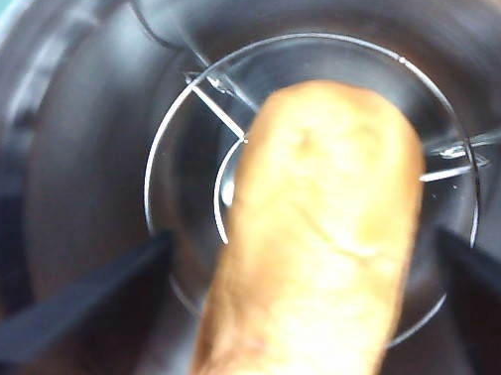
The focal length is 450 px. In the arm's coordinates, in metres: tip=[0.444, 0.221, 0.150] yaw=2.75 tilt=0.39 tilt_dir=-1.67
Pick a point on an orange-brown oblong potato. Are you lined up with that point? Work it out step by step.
Orange-brown oblong potato: pixel (320, 237)
Spot straight below the gripper: (307, 242)
Offset right in the image ≈ 0.006 m
Offset up in the image ≈ 0.007 m
Image right, in the arm's axes = (cos(yaw), sin(yaw)) = (cos(2.75), sin(2.75)) = (-0.924, 0.382)
Image up, in the arm's axes = (-sin(yaw), cos(yaw)) = (-0.382, -0.924)
Move = offset right * image right + offset up * image up = 0.006 * (-0.924, 0.382) + 0.007 * (-0.382, -0.924) = (-0.008, -0.004) m
Goal = tip + move = (0.444, 0.221) + (-0.008, -0.004) = (0.436, 0.217) m
Distance to move = sqrt((-0.008)^2 + (-0.004)^2) = 0.009 m
Lined up (within 0.02 m)? 0.009 < 0.02, so yes
